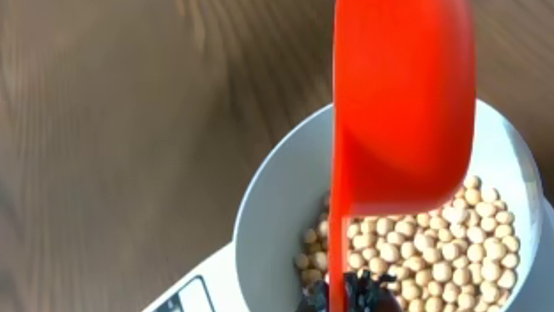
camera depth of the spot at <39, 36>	24.5 inches.
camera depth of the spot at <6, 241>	17.8 inches.
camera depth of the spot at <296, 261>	10.2 inches.
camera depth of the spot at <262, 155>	14.9 inches.
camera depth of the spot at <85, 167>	18.1 inches.
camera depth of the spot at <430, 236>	9.3 inches.
